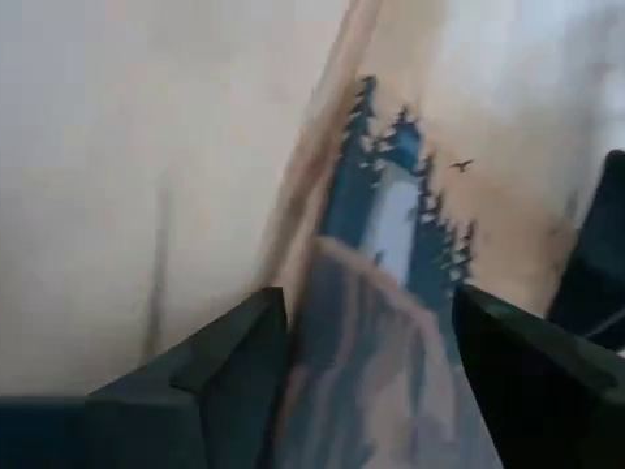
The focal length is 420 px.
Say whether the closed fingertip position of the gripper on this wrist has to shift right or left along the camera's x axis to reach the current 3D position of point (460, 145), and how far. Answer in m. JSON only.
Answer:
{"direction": "right", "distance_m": 0.036}

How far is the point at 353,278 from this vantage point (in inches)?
4.49

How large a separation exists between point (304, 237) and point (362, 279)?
21mm

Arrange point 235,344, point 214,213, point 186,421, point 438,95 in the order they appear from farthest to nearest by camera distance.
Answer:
point 438,95, point 214,213, point 235,344, point 186,421

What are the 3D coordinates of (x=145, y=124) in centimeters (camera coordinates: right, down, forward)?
(-3.5, -2.3, 9.0)

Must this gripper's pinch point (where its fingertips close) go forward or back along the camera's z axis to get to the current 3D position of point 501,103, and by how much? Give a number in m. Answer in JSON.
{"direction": "forward", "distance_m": 0.057}

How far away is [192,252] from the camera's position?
0.096 meters

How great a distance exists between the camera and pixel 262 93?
0.348ft

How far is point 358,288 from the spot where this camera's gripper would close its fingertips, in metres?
0.008

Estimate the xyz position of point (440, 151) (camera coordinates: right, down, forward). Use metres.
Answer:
(0.043, -0.028, 0.140)

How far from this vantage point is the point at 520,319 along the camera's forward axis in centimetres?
8.2

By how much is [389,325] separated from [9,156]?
0.096m

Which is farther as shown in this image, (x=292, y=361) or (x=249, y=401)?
(x=292, y=361)

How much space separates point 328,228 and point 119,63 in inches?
2.35

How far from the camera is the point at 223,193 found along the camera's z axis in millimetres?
100

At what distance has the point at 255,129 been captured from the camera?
0.345 feet

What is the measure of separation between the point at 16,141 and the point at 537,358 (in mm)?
98

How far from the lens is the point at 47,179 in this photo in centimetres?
8.0

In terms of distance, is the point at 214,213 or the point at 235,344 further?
the point at 214,213

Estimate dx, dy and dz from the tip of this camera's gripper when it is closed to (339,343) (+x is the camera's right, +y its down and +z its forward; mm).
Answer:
(-9, 10, 2)

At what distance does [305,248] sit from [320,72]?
49 mm

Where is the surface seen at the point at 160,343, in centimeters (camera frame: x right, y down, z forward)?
(-3.2, 2.3, 9.1)

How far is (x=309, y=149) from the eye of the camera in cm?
11.2

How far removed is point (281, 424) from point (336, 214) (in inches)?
2.11

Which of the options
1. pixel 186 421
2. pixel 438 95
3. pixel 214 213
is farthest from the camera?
pixel 438 95

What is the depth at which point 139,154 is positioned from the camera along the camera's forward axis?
0.089m
